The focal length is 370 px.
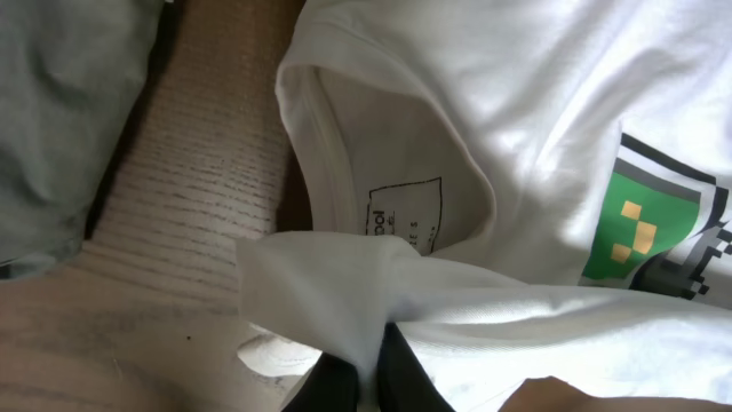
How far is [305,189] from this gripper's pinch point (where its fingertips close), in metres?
0.10

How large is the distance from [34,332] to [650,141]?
329 millimetres

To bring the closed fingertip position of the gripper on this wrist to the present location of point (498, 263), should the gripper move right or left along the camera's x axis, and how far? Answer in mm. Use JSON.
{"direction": "right", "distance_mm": 71}

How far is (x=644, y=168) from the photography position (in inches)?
7.75

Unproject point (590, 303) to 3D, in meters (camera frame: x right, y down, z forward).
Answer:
(0.116, 0.051, 0.193)

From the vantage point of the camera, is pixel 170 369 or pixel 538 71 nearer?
pixel 538 71

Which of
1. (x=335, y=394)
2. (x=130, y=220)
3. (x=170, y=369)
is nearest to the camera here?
(x=335, y=394)

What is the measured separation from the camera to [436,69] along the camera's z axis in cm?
16.6

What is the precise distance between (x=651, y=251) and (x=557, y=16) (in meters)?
0.15

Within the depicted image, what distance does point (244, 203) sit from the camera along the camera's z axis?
17.6 cm

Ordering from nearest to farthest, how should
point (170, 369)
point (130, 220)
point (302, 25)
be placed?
point (302, 25), point (130, 220), point (170, 369)

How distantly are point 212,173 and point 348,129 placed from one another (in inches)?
2.58

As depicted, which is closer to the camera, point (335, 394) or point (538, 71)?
point (335, 394)

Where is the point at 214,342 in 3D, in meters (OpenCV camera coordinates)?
(-0.084, 0.074, 0.200)

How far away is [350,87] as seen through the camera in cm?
16.7

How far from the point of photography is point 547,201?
195 mm

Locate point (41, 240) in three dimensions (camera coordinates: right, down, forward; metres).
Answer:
(-0.122, 0.013, 0.137)

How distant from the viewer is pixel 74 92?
11.9 cm

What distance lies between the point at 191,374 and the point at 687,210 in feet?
0.96

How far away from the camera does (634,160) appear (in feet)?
0.64

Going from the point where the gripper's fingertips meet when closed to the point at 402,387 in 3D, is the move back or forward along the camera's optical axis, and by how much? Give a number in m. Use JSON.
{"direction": "back", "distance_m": 0.035}

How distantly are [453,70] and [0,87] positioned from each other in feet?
0.53

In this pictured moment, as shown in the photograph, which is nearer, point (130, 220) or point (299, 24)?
point (299, 24)

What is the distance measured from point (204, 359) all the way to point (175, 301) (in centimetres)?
3.9

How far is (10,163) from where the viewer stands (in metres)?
0.12

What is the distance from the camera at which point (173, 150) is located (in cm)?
16.4

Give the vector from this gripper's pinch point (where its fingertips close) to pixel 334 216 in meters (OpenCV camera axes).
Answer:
(-0.016, -0.029, 0.085)
